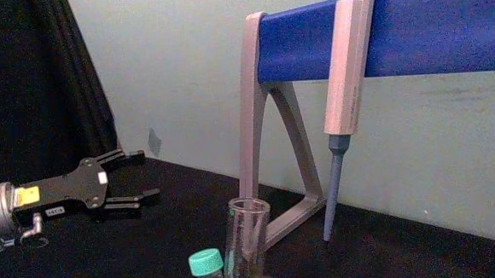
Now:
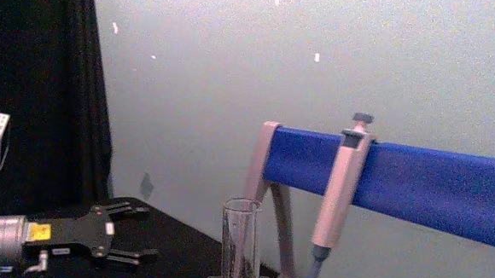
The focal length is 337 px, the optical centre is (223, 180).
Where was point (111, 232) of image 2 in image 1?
[105, 181]
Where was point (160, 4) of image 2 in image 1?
out of view
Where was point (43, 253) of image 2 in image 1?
[36, 216]
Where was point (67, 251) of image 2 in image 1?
[62, 209]
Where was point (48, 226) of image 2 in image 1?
[36, 188]
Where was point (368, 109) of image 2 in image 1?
out of view
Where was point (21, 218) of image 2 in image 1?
[3, 185]
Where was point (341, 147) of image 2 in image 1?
[339, 2]
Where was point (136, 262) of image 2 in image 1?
[137, 205]
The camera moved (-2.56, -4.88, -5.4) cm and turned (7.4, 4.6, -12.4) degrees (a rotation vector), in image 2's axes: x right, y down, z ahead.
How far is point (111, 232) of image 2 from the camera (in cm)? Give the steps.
Same point in image 1: (105, 181)
Lens distortion: small
Corrected for the turn = (105, 181) rotated by (-7.4, -4.6, 12.4) degrees = (71, 196)
Parallax in x = 71 − 111 = -40 px
Pixels from centre = 71 − 223 = -152 px
Depth = (focal length × move right − pixels from centre × move ahead) / parallax = (337 × (-2.56) − (-152) × (-5.4)) / (-40) = (-862.72 − 820.8) / (-40) = -1683.52 / (-40) = 42.1 cm
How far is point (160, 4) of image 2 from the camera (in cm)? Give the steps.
Same point in image 1: out of view, so can't triangulate
Estimated depth ≈ 73.3 cm
